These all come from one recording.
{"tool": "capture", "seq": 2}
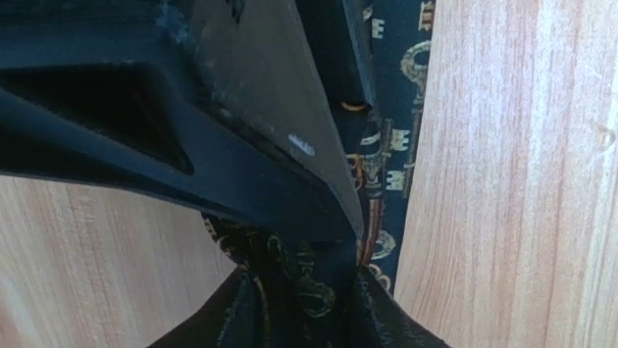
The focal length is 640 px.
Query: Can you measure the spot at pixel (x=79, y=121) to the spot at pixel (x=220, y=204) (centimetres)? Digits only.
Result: 3.3
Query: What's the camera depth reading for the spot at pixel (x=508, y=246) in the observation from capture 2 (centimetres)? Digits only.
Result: 15.5
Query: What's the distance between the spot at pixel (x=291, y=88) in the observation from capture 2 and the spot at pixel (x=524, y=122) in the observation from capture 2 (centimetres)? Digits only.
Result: 8.3
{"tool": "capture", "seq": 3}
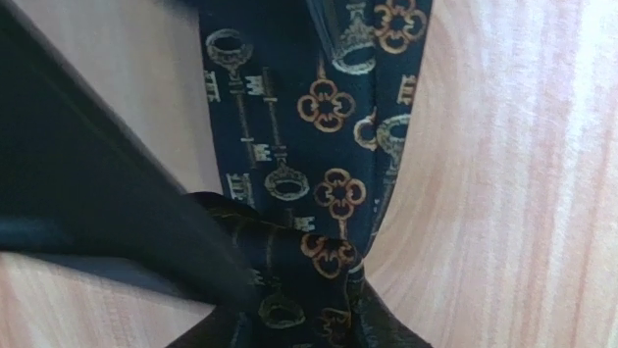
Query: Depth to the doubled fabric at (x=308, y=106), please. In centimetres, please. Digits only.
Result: 12.1
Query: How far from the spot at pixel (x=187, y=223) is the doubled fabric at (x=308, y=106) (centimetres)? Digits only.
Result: 5.4
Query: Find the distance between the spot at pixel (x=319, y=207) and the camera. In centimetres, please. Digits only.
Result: 13.0
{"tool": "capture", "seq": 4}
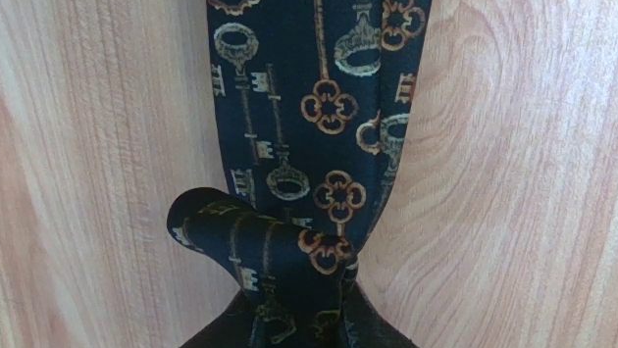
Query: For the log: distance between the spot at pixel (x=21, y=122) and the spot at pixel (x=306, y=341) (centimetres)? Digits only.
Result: 8.2
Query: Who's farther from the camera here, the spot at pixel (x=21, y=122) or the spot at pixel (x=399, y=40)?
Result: spot at pixel (x=21, y=122)
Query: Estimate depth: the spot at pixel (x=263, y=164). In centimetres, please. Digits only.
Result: 12.9
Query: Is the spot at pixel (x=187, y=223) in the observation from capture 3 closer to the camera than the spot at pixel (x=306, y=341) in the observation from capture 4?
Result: yes
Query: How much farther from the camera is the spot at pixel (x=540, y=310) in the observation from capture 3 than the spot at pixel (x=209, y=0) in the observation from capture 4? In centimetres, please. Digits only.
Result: 3.4
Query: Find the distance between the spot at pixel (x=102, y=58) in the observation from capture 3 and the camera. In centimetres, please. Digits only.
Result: 13.3
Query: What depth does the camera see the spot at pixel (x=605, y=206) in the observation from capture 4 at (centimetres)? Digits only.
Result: 13.5
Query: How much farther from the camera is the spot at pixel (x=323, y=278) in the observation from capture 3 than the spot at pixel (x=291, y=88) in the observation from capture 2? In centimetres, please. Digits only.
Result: 4.0
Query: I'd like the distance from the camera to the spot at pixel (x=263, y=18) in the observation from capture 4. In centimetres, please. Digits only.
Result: 11.5
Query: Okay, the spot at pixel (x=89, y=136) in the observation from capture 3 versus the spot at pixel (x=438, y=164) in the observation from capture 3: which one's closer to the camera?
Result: spot at pixel (x=89, y=136) in the observation from capture 3
